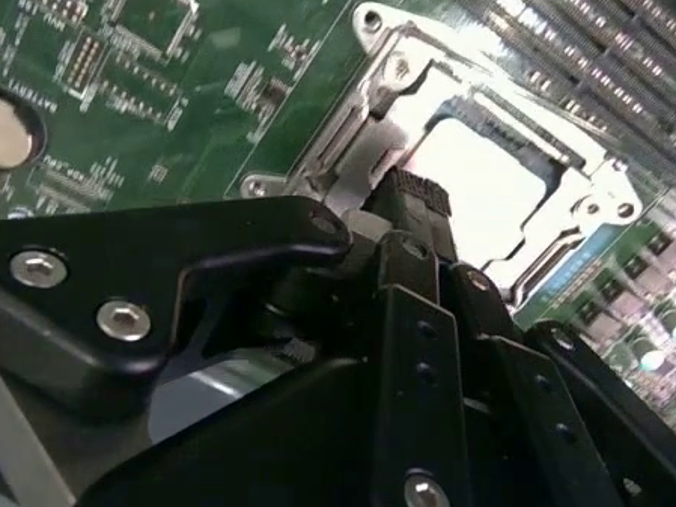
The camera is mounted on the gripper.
Operator: Estimate the camera's range to the cpu seen at (490, 169). Measure in cm.
Robot: 16.4cm
Operator: Check whether pixel (86, 312) lies at a greater depth than the green motherboard seen at (158, 48).
Robot: no
Operator: nearer the camera? pixel (508, 450) or pixel (103, 36)
Robot: pixel (508, 450)
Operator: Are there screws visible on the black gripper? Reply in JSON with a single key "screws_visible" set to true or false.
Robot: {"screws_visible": true}
Operator: Estimate, in the real 3D scene, the distance from the cpu seen at (490, 169) to pixel (103, 36). Measure in cm.
Robot: 10.8cm
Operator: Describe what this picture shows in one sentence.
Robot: A black robotic hand with jointed fingers reaches over a green circuit board, close to a metal-framed processor socket.
